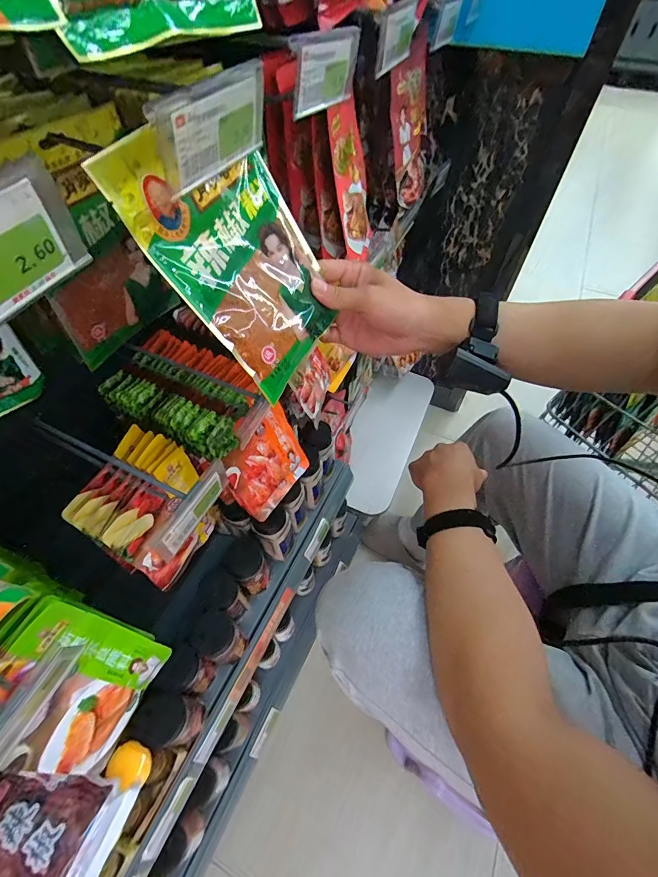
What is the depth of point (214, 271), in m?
0.295
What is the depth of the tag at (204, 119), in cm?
22.9
